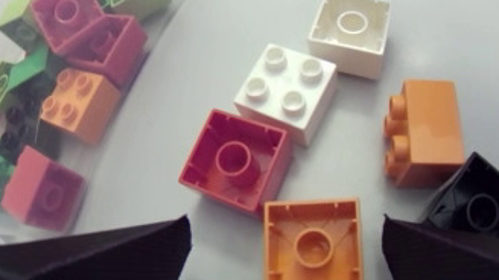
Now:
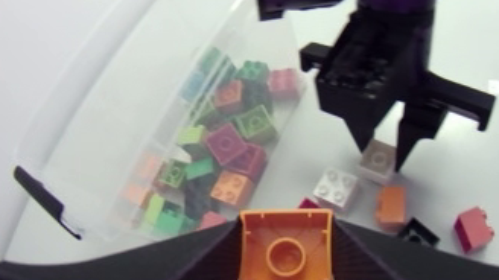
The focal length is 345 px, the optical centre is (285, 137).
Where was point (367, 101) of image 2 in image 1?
moved
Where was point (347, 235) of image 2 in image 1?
on the gripper
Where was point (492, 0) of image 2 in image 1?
out of view
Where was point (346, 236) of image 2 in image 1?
on the gripper
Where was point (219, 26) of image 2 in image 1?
out of view
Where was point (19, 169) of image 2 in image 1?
out of view
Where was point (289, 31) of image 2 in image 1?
out of view
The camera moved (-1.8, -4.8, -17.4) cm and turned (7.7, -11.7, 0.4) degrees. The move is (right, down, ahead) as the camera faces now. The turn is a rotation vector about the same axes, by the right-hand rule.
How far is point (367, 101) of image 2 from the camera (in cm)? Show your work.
In image 1: it moved, so can't triangulate
Depth ≈ 18.7 cm
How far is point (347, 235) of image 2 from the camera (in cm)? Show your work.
In image 1: it moves with the camera, so can't triangulate
Depth ≈ 8.8 cm
